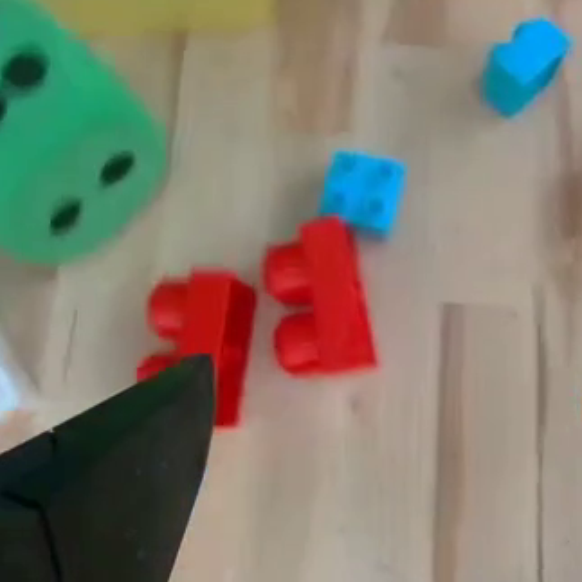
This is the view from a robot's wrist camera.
### gripper aperture needed for the blue block? Answer in inches.
Around 1.3 inches.

### Estimate the distance from the camera to the blue block. Answer in inches.
Around 10.0 inches.

